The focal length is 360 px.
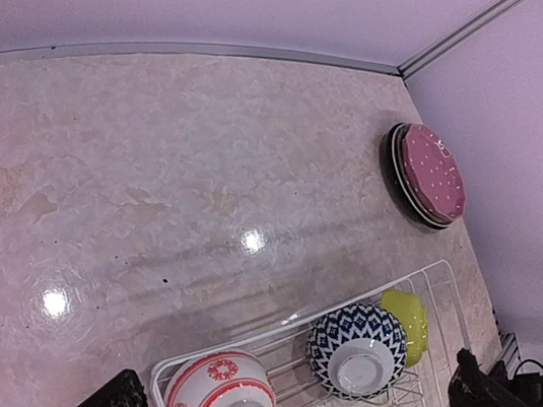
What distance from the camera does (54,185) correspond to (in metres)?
0.329

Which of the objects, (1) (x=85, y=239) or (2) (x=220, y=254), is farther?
(2) (x=220, y=254)

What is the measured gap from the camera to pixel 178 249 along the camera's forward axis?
1.250 ft

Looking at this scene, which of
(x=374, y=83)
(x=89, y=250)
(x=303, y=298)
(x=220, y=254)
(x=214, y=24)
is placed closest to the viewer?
(x=89, y=250)

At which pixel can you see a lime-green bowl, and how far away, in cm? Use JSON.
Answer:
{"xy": [410, 317], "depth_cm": 38.0}

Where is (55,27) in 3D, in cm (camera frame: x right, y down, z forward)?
(-27.9, -22.4, 36.4)

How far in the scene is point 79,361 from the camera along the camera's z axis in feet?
0.938

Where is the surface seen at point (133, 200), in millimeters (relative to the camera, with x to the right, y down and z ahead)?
(-150, -4, 372)

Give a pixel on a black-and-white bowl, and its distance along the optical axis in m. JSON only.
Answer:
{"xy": [356, 346], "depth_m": 0.328}

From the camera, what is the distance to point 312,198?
50.8 cm

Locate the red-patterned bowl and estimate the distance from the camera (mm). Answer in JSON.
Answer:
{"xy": [219, 400], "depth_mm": 261}

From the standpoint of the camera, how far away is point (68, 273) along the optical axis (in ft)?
1.017

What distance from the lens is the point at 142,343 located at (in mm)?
325

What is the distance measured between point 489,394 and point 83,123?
0.425 metres

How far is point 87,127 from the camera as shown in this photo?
369mm

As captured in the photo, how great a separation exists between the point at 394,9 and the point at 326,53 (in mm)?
166

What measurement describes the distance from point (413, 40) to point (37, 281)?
823mm

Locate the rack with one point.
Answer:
(270, 330)

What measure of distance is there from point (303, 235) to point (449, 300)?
34.9 centimetres

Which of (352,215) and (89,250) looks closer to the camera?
(89,250)

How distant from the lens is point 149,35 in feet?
1.508
